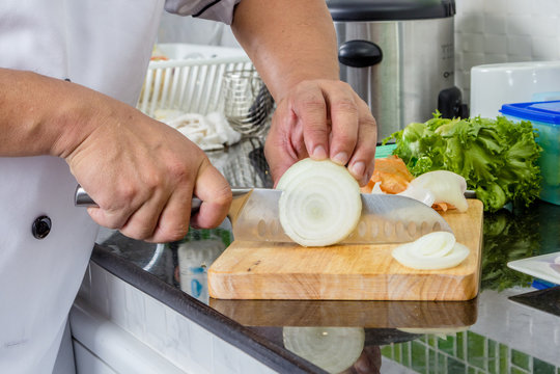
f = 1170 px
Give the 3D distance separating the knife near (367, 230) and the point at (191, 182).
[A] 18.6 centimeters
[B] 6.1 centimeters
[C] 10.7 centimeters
[A] 18.6 centimeters
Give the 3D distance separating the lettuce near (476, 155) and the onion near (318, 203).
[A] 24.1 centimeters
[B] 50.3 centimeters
[A] 24.1 centimeters
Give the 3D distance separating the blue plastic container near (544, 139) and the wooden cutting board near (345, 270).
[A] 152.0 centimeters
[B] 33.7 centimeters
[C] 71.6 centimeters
[B] 33.7 centimeters
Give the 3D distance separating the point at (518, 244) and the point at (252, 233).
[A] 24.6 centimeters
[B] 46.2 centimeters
[A] 24.6 centimeters
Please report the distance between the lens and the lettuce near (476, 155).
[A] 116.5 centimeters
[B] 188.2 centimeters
[A] 116.5 centimeters
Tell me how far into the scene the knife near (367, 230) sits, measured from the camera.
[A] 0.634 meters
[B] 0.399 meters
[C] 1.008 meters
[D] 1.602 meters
[C] 1.008 meters
